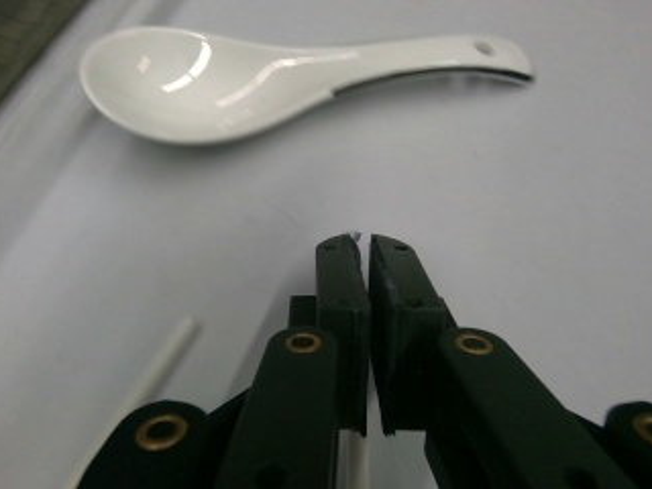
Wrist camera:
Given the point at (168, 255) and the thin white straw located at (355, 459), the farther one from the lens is the point at (168, 255).
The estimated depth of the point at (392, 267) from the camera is 8.4 centimetres.
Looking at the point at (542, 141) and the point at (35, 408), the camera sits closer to the point at (35, 408).
